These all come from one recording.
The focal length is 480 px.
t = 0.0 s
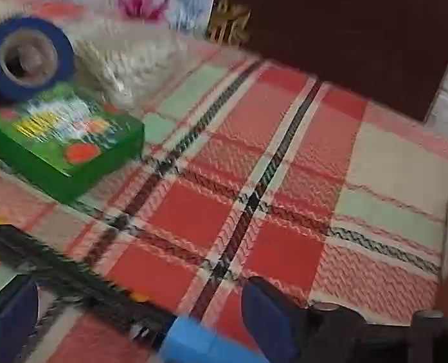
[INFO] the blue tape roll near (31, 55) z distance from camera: 10.2 in
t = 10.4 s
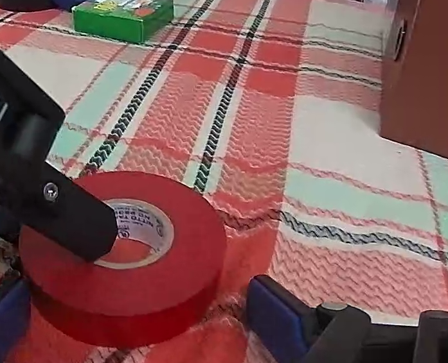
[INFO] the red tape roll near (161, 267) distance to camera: 5.4 in
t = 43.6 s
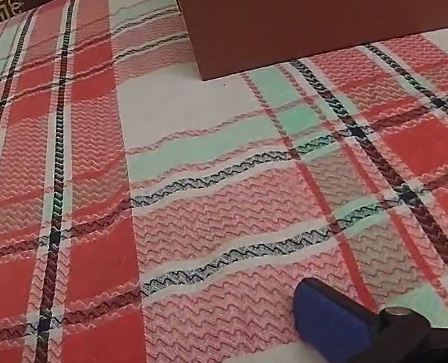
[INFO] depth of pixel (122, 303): 6.8 in
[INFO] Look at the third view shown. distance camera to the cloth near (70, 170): 9.8 in
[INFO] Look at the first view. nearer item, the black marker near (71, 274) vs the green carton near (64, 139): the black marker
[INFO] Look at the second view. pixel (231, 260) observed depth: 7.0 in
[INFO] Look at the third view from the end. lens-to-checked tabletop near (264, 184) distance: 10.2 in
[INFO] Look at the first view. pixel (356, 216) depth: 9.9 in
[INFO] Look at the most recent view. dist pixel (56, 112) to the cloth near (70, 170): 2.9 in
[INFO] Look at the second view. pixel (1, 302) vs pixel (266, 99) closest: pixel (1, 302)
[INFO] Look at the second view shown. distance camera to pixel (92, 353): 5.4 in
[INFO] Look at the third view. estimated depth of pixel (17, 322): 6.9 in
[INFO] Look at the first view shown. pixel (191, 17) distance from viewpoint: 15.7 in
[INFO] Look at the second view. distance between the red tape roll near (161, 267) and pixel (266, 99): 6.9 in
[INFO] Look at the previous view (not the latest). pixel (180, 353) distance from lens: 5.6 in
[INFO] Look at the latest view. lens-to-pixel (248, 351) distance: 5.7 in
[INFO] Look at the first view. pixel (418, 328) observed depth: 3.5 in
